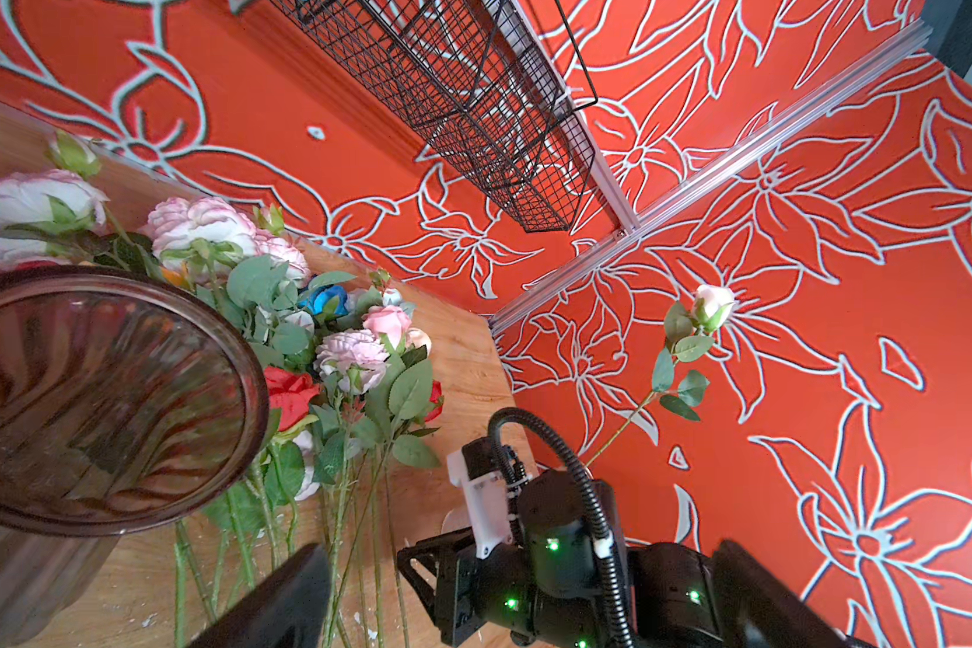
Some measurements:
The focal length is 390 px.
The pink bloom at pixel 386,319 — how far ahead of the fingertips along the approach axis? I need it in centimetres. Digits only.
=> 36.8
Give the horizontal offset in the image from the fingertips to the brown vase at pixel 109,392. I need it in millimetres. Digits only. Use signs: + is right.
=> -176
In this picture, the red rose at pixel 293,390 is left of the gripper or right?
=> left
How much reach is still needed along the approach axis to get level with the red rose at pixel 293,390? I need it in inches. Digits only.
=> 9.0
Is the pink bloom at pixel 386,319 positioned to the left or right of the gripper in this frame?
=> left
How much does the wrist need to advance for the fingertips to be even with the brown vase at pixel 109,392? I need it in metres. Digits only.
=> 0.083
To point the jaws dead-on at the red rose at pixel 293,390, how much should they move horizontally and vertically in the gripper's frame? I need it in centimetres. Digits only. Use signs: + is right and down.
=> [-19.3, 10.5]
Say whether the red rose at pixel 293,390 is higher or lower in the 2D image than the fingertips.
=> higher
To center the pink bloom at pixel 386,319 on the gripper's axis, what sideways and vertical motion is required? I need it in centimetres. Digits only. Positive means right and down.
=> [-15.1, 10.4]
